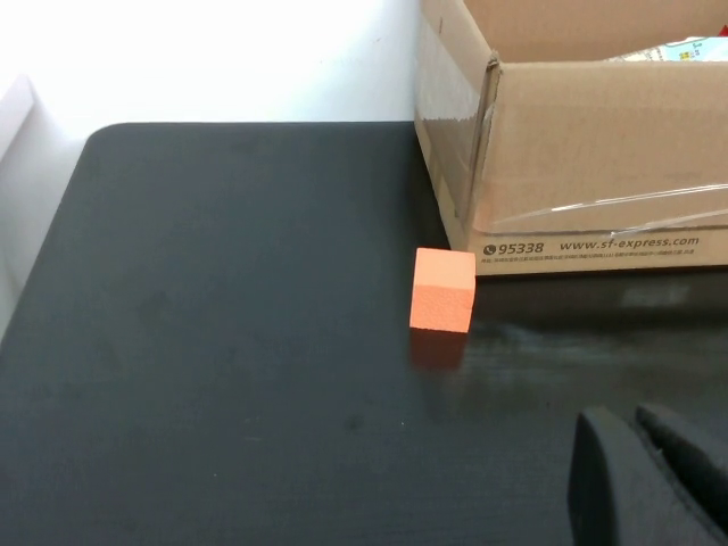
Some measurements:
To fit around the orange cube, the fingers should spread 3.7 centimetres.
